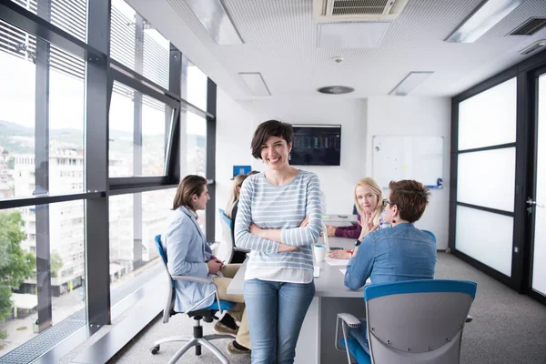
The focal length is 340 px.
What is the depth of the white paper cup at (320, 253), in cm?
231.4
